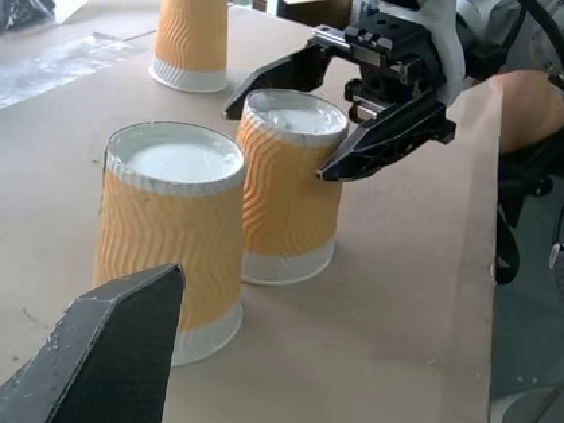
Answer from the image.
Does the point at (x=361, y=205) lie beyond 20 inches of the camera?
Nope.
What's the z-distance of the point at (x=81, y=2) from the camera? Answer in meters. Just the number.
0.622
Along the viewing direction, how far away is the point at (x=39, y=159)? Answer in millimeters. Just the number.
360
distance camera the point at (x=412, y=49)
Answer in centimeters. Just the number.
28.1
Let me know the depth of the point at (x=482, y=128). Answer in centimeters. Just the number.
56.9
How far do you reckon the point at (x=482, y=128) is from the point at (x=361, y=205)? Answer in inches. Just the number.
10.4
